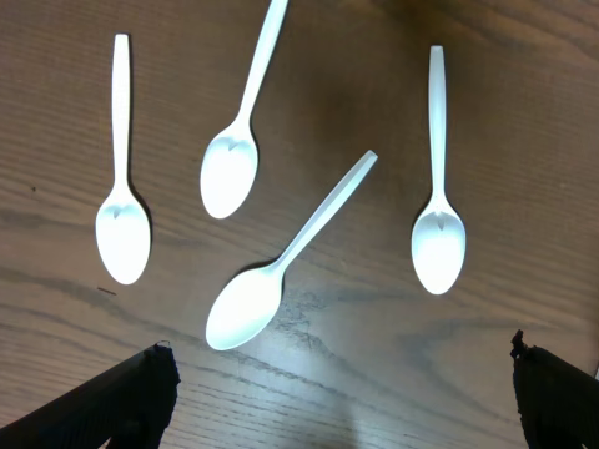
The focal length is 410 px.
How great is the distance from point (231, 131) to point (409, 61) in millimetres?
131

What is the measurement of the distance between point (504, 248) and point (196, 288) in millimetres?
218

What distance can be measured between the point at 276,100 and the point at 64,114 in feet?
0.48

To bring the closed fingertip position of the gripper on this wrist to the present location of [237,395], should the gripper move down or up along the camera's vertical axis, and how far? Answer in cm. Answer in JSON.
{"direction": "down", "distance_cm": 8.9}

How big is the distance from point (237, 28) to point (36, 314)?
24.5cm

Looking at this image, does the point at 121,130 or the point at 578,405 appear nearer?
the point at 578,405

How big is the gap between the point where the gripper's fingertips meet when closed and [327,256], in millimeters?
188

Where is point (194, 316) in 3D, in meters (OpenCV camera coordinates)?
(-0.073, 0.064, 0.293)

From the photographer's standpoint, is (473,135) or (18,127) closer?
(473,135)

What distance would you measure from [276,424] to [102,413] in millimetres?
247

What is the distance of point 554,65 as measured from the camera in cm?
26.1

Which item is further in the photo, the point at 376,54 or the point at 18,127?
the point at 18,127

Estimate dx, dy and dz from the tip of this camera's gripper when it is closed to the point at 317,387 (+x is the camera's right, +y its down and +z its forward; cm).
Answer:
(0.5, 8.2, 19.4)

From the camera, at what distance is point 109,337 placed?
30.0 centimetres

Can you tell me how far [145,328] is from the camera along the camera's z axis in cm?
29.7

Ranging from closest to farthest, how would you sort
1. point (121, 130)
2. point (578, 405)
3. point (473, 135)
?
point (578, 405), point (473, 135), point (121, 130)

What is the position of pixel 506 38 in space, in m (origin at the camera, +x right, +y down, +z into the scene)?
(0.142, -0.128, 0.264)

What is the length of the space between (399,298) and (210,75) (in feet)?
0.66

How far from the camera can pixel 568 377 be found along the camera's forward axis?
71mm

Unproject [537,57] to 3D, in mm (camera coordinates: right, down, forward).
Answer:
(163, -115, 262)

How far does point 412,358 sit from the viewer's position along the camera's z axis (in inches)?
11.06

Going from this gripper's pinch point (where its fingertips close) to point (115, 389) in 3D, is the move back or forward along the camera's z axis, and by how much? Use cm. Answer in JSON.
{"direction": "back", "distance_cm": 1.8}

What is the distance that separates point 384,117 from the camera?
0.27 m

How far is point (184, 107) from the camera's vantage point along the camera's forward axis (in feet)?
0.94

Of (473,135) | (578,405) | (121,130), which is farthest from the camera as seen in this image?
(121,130)

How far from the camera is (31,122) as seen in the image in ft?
0.97

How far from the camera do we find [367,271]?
0.919 feet
